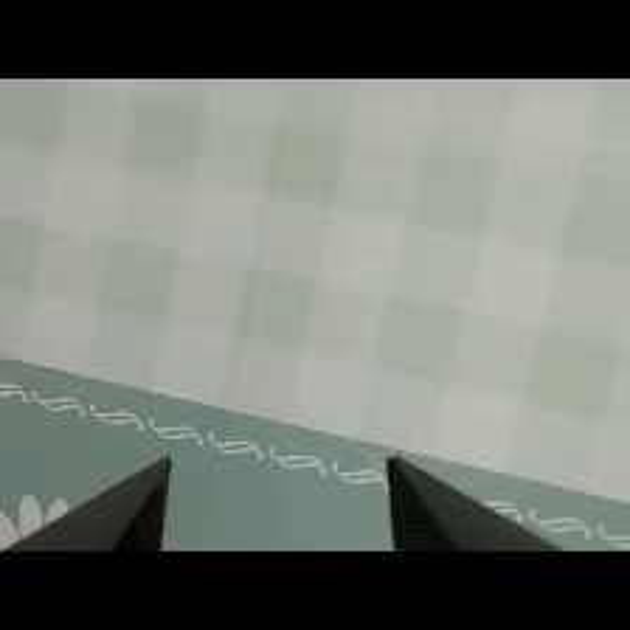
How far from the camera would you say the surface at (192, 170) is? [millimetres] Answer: 349 mm
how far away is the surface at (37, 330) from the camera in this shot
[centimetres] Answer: 37.0 cm
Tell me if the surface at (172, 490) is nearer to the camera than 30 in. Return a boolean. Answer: True
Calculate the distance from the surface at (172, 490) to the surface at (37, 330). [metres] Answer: 0.120 m
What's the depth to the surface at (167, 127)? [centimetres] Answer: 34.9 cm
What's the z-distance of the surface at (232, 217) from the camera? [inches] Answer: 13.7 in
